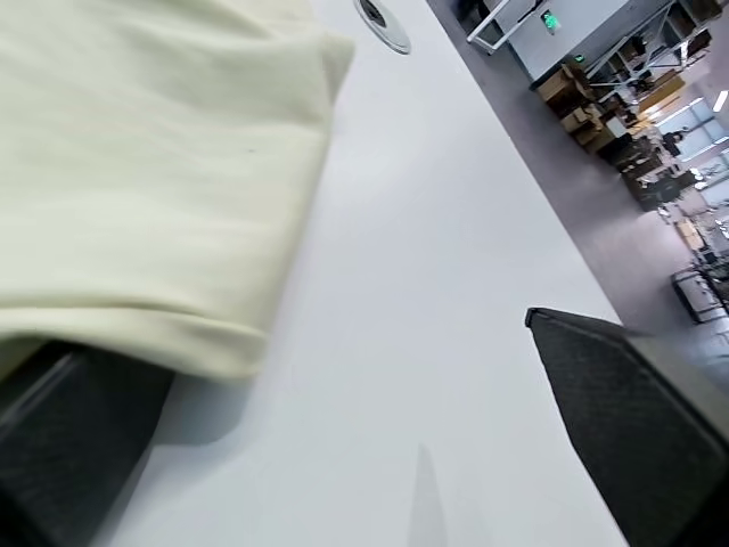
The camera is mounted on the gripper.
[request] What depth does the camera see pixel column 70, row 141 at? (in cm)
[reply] 9 centimetres
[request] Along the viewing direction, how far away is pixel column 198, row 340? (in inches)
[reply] 3 inches
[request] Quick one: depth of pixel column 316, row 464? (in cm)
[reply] 10 centimetres
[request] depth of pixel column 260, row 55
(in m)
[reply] 0.14 metres
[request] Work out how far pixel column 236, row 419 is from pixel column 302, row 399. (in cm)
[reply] 2 centimetres
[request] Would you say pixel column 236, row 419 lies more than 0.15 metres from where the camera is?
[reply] no
